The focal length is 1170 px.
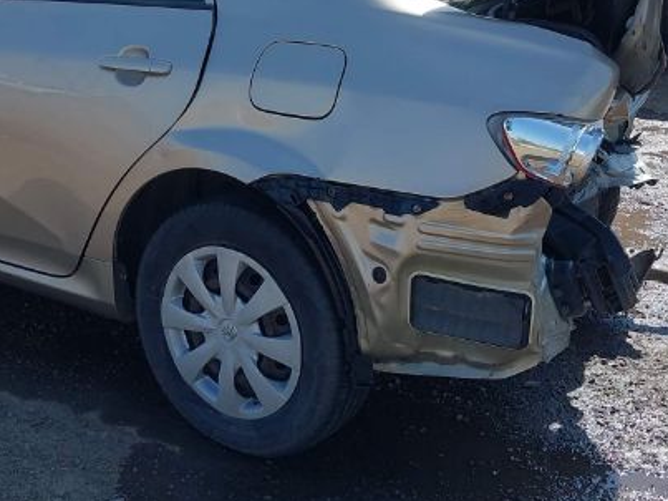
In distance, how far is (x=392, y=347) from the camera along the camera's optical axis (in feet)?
10.8

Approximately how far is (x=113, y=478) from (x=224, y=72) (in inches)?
48.5

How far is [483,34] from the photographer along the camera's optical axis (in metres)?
3.15

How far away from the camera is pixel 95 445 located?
12.0ft

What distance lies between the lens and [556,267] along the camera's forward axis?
3.33 m

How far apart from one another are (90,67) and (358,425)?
1.42 metres

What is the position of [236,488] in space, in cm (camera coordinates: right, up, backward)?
(-29, -68, -346)

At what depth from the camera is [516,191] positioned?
3063 millimetres

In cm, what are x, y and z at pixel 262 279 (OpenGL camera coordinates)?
(-21, -8, -343)

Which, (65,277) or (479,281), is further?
(65,277)

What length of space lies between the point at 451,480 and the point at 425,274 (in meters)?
0.72

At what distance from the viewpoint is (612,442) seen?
12.6ft

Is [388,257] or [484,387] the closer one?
[388,257]

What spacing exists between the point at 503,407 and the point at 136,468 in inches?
49.4

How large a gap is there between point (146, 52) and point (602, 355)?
2.04 m

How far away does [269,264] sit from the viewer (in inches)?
132

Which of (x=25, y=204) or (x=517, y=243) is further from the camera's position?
(x=25, y=204)

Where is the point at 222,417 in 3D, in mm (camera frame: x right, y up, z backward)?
(-338, -501, -3594)

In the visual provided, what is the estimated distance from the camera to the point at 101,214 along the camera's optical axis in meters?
3.64

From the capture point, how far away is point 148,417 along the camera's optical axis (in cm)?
382

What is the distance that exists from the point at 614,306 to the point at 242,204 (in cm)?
109
